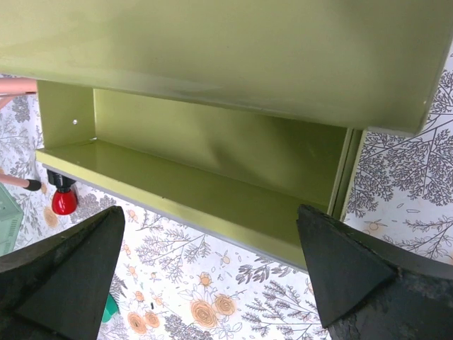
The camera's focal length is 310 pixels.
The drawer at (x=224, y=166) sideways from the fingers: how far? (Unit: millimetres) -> right 10mm
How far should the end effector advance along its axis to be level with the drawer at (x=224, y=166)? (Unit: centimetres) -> roughly 6.5cm
